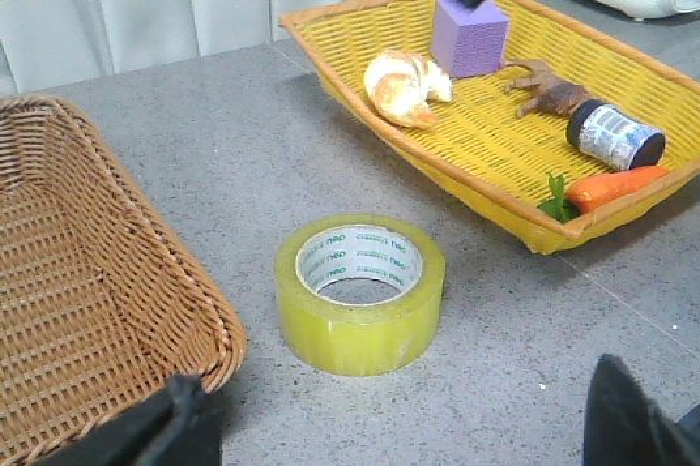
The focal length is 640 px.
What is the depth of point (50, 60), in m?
0.644
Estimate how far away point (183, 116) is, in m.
0.633
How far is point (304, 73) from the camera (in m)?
0.720
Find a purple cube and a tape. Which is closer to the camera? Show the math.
Purple cube: pixel (468, 35), depth ≈ 66.8 cm
Tape: pixel (355, 340), depth ≈ 38.3 cm
Comparison: 38.3 < 66.8
Closer: tape
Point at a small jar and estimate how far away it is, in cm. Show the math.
Position in the image: (605, 133)
Edge pixels: (572, 115), (659, 160)
Apparent size = √((659 - 572)² + (160 - 115)²) = 98 px
Physical size ≈ 8.8 cm
Depth = focal length · physical size / apparent size = 640 · 8.8 / 98 = 57.5 cm
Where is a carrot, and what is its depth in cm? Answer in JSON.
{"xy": [590, 192], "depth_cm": 49.6}
